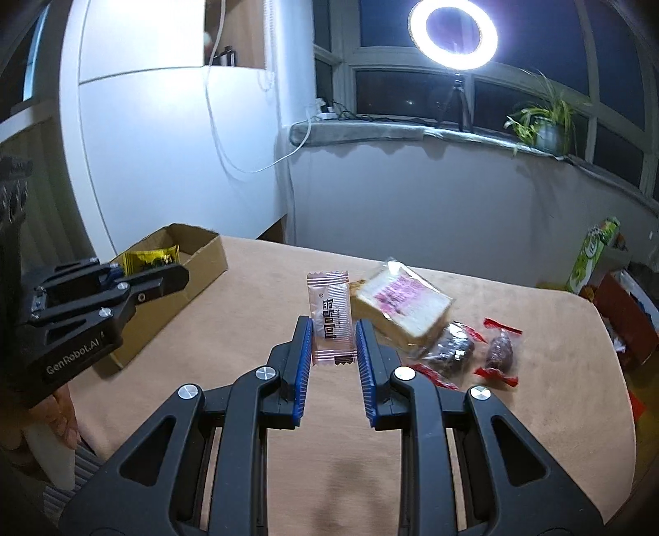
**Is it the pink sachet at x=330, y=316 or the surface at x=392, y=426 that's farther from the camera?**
the pink sachet at x=330, y=316

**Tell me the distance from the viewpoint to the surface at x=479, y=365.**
22.9 centimeters

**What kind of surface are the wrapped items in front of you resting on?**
They are on a table with a plain light-brown or beige top.

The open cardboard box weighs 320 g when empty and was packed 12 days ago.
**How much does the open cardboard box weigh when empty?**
320 g

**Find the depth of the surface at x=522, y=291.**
31.9 centimeters

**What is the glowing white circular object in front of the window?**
A ring light

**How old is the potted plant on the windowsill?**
I can't tell the plant's age from this photo.

